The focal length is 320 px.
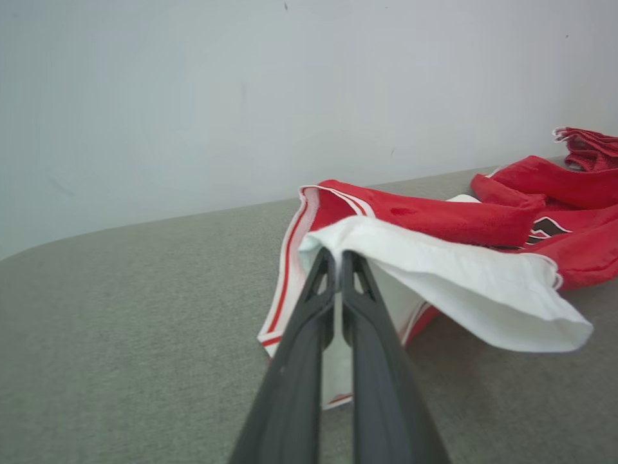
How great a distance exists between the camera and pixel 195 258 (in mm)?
304

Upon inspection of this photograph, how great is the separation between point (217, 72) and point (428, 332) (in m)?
0.46

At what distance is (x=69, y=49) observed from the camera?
16.55 inches

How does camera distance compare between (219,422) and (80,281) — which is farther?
(80,281)

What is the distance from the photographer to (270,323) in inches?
8.53

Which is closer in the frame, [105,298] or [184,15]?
[105,298]

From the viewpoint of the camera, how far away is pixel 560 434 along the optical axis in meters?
0.15

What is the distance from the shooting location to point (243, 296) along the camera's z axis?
251 mm

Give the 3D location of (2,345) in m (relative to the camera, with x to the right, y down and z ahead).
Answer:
(-0.232, 0.086, 0.241)

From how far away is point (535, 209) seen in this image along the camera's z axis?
0.23 meters

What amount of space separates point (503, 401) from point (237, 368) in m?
0.16

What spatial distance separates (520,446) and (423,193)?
0.30m

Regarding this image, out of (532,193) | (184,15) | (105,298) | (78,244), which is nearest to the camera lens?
(105,298)

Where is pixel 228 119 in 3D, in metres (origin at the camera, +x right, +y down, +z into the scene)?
(-0.128, -0.179, 0.502)

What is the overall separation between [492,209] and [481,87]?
45.3 cm

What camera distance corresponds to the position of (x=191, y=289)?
10.49 inches

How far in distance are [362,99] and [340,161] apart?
11.4 centimetres

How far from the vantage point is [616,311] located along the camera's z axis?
20.5 centimetres

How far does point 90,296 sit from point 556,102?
85.6 cm

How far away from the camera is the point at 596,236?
0.19 m

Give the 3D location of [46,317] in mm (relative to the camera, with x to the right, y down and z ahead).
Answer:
(-213, 69, 261)

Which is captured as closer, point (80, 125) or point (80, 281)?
point (80, 281)

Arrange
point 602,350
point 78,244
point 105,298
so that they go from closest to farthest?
1. point 602,350
2. point 105,298
3. point 78,244
